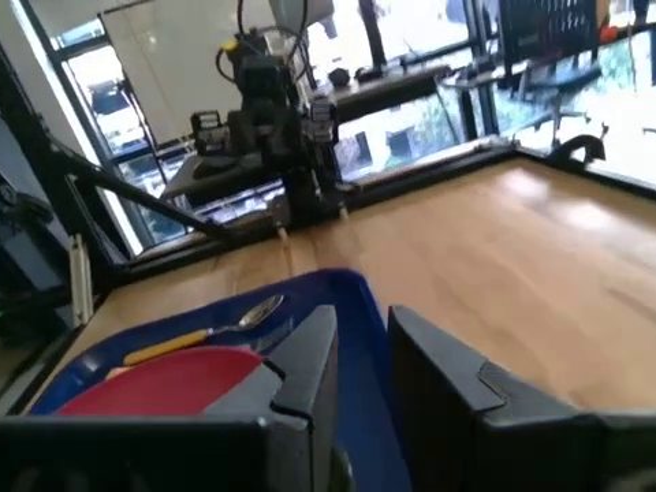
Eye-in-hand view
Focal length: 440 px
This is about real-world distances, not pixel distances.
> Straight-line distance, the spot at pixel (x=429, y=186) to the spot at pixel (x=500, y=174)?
Approx. 114 mm.
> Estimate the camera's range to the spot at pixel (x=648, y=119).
Approx. 3348 mm.
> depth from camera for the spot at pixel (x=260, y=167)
Approx. 573 mm.
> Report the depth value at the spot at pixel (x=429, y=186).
Approx. 755 mm.
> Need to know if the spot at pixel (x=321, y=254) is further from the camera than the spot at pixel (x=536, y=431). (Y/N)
Y.
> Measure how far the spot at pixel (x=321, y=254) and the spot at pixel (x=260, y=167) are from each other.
Approx. 149 mm.
